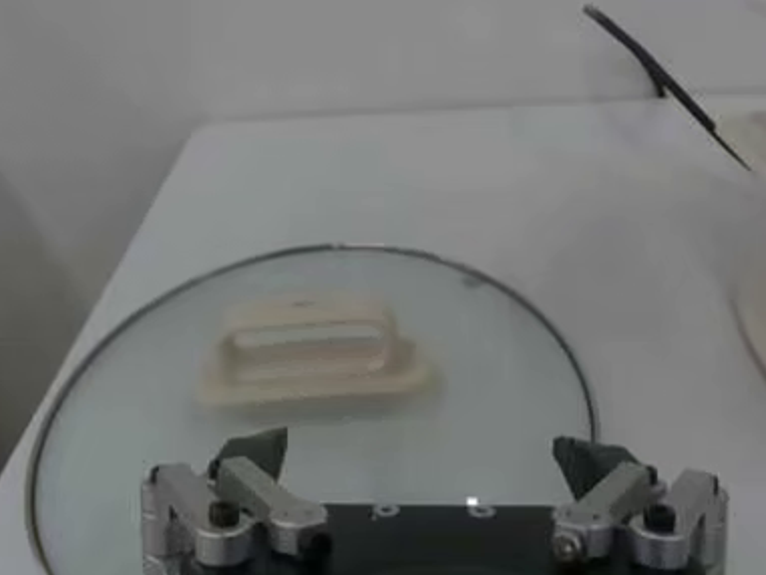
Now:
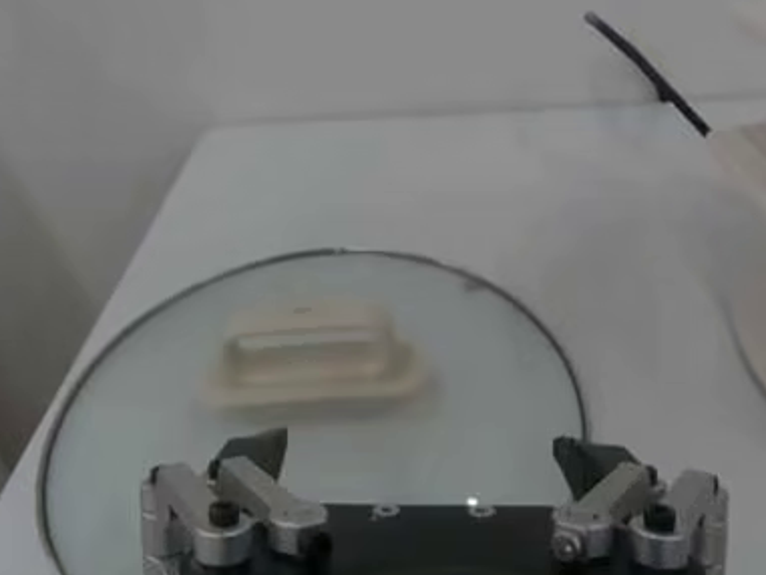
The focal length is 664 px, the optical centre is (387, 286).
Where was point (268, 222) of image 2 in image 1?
[263, 217]
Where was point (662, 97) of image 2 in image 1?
[661, 92]
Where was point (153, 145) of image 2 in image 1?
[145, 142]
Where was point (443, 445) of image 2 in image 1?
[447, 443]
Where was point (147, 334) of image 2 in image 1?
[140, 332]
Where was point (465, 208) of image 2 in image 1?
[464, 203]
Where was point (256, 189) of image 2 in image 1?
[250, 185]
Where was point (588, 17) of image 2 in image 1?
[586, 9]
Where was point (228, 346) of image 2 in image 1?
[224, 343]
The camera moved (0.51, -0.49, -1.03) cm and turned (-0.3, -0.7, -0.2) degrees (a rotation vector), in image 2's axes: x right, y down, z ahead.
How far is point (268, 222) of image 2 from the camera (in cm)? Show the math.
Match in image 1: (263, 217)
Lens distortion: small
Without the rotation = (263, 217) rotated by (0.3, 0.7, 0.2) degrees = (272, 213)
Shift in y = 213 - 222 = -9 px, too small to triangulate
Depth by eye ≈ 50.1 cm
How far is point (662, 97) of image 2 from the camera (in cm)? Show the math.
Match in image 1: (661, 92)
Lens distortion: small
Without the rotation = (661, 92) rotated by (0.3, 0.7, 0.2) degrees = (672, 88)
Shift in x = 672 - 662 = 10 px
Pixels from centre = 672 - 387 = 285 px
Depth = (focal length * move right - pixels from centre * move ahead) / shift = (664 * 0.51 - 285 * (-1.03)) / 10 = (338.64 - (-293.55)) / 10 = 632.19 / 10 = 63.2 cm
